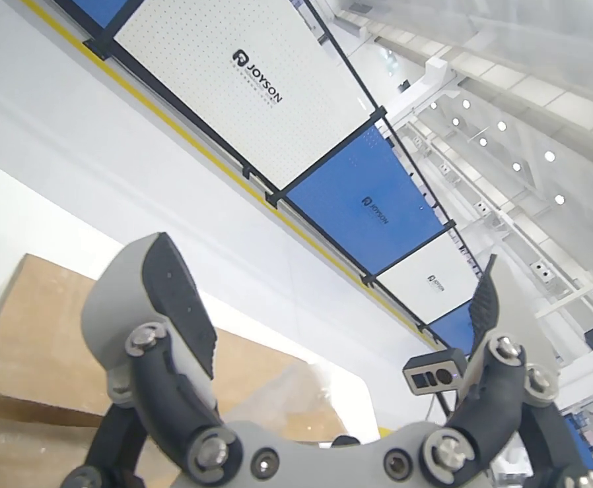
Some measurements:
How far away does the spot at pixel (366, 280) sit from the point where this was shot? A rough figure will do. 11 ft
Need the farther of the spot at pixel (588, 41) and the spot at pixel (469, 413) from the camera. the spot at pixel (588, 41)
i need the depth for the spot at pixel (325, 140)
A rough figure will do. 8 ft
